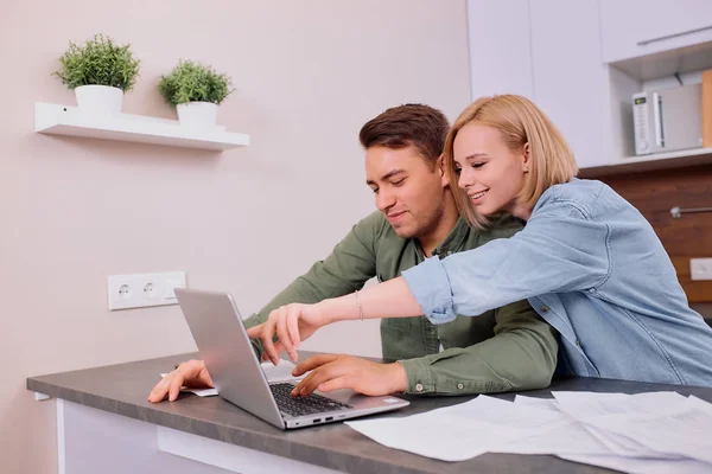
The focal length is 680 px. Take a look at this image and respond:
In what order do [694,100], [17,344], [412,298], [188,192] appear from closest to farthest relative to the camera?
[412,298]
[17,344]
[188,192]
[694,100]

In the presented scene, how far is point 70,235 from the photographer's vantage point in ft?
5.58

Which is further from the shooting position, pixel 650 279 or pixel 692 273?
pixel 692 273

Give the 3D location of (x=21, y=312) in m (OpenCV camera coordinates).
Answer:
(-0.79, 0.18, 1.61)

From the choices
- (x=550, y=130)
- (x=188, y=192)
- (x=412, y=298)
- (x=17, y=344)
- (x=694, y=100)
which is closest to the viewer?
(x=412, y=298)

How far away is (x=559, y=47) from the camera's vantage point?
2766mm

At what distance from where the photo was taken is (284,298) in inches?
61.3

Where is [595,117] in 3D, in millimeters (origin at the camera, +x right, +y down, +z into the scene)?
(942, -470, 2691)

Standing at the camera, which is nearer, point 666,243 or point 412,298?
point 412,298

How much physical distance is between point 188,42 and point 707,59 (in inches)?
77.8

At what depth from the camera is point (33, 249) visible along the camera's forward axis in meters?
1.64

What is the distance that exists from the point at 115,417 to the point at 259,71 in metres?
1.24

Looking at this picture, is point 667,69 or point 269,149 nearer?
point 269,149

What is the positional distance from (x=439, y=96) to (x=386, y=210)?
1484 mm

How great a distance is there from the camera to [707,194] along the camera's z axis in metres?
2.73

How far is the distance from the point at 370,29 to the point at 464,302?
5.90ft

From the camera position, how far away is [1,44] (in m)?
1.62

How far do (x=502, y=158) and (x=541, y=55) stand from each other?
174 cm

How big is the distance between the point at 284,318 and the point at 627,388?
1.78 feet

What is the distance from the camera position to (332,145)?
2.40 metres

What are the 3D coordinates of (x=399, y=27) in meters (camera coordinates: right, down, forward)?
(0.17, -0.83, 2.71)

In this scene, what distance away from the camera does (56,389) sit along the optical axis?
136 centimetres

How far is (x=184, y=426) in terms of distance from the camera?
1.00m
